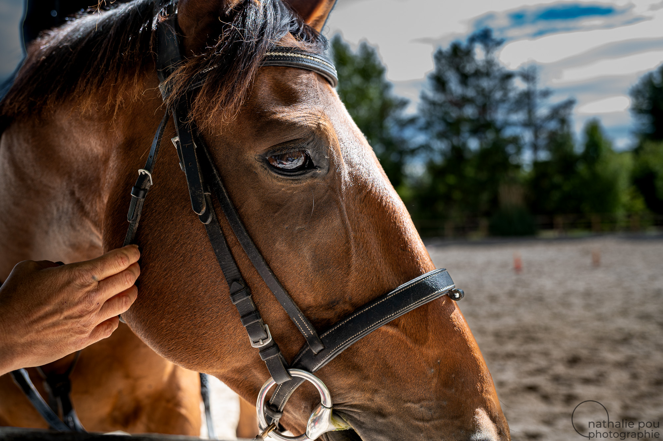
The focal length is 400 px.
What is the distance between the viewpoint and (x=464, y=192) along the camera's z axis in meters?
31.7

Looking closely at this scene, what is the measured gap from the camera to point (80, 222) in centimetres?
145

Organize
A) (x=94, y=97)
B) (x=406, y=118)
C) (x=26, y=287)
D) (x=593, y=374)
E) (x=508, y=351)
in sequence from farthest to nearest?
(x=406, y=118) > (x=508, y=351) > (x=593, y=374) > (x=94, y=97) > (x=26, y=287)

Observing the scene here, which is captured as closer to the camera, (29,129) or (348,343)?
(348,343)

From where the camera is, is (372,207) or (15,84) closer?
(372,207)

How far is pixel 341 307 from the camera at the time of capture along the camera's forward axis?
120 centimetres

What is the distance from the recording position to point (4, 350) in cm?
106

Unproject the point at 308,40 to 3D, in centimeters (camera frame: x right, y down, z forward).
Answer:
(-8, -63, 141)

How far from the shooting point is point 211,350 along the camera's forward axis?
1.21 m

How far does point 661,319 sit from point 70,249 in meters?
8.52

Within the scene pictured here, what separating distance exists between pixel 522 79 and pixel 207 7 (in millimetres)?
35841

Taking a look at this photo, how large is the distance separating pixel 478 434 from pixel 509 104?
36.4 m

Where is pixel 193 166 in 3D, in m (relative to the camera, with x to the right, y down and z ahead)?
(-0.41, -0.16, 1.21)

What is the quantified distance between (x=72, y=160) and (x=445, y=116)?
34.5m

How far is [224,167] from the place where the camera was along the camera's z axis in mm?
1233

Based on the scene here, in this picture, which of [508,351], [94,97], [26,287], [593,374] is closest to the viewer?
[26,287]

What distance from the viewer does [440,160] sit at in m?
33.2

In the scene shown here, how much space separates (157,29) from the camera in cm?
131

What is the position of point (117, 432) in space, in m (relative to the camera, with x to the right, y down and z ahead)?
(-1.08, 1.07, 2.05)

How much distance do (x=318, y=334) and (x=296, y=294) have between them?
0.43 feet

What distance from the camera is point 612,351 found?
5.66 metres

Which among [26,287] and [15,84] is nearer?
[26,287]

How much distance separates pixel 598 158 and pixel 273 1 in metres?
35.2
